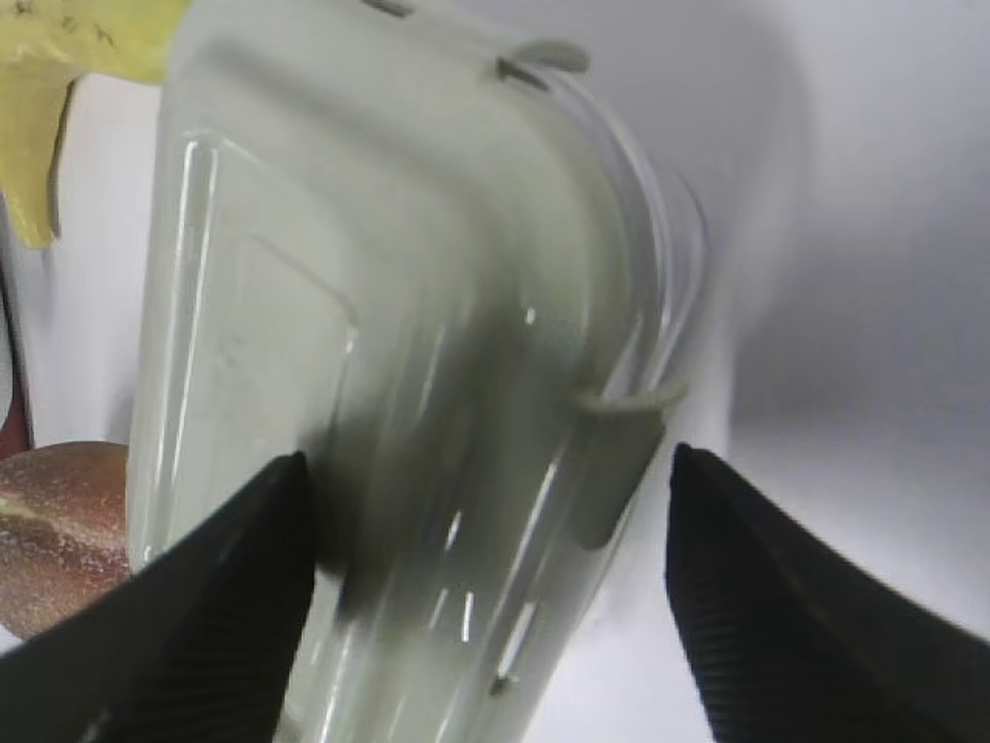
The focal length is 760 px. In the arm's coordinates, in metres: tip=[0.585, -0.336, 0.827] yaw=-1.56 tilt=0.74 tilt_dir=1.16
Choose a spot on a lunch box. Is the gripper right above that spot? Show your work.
Lunch box: pixel (419, 308)
Going straight down, the gripper lands at: (491, 502)
Gap right in the picture ~ 0.004 m
Gap up in the picture ~ 0.033 m
Picture right, in the arm's axes = (cos(yaw), sin(yaw)) = (cos(-1.56), sin(-1.56)) = (0.011, -1.000)
Picture up, in the arm's axes = (-sin(yaw), cos(yaw)) = (1.000, 0.011)
Move = gap right * picture right + gap up * picture up = 0.004 * (0.011, -1.000) + 0.033 * (1.000, 0.011) = (0.033, -0.004) m
Target = tip + move = (0.585, -0.336) + (0.033, -0.004) = (0.618, -0.340) m
Distance to move = sqrt(0.033**2 + (-0.004)**2) = 0.033 m
Lined up (within 0.02 m)? 0.033 >= 0.02, so no
